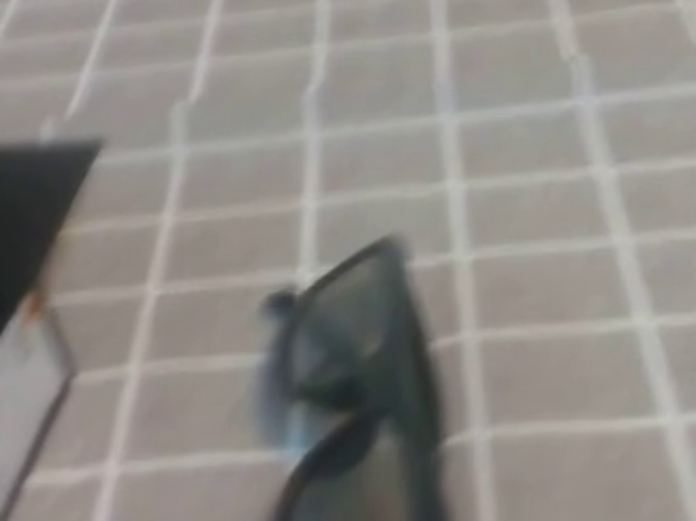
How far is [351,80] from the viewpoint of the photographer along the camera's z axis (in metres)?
0.502

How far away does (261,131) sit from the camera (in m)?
0.479

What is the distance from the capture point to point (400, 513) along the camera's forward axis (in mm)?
315

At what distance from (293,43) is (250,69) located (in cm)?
2.5

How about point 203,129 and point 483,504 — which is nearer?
point 483,504

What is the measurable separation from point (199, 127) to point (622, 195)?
165mm

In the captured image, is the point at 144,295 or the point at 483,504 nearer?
the point at 483,504

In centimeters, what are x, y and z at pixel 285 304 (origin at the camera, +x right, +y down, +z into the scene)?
(-1.9, 1.3, 39.3)

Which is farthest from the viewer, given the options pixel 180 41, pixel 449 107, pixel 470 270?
pixel 180 41

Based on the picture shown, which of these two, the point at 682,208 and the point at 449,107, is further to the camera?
the point at 449,107

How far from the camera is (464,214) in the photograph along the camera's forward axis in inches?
16.36

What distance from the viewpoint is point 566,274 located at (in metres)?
0.383

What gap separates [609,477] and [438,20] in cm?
26.5

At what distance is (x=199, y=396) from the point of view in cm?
36.5

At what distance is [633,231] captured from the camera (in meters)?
0.394

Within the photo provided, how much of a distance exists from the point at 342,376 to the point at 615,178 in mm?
125

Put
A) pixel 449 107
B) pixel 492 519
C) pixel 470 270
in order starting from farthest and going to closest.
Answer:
pixel 449 107 → pixel 470 270 → pixel 492 519

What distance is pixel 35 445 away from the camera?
0.355m

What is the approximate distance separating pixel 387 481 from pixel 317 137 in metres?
0.180

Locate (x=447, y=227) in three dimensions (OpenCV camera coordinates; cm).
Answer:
(3.2, -1.1, 41.2)

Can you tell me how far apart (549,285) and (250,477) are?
0.107 m

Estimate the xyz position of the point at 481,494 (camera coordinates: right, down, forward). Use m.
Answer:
(0.033, 0.058, 0.318)

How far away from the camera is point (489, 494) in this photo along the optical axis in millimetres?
318
